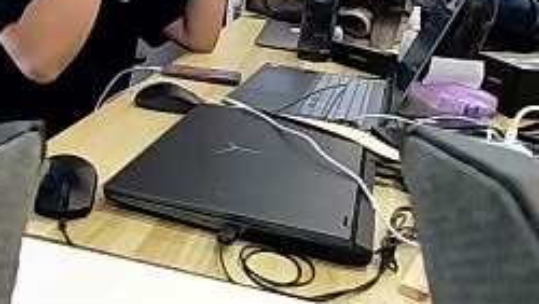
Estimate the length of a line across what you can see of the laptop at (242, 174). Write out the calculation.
Actual size ≈ 27.6 cm
Endpoints: (147, 149), (372, 209)
Apparent size = √((372 - 147)² + (209 - 149)²) = 233 px
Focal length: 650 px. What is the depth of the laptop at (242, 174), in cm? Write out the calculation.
Distance from the camera = focal length · actual size / apparent size = 650 · 27.6 / 233 = 77.0 cm
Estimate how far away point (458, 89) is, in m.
1.04
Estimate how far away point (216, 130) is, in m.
0.89
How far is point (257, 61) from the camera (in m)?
1.41
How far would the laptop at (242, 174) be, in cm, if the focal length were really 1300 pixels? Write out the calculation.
Distance from the camera = focal length · actual size / apparent size = 1300 · 27.6 / 233 = 154.0 cm
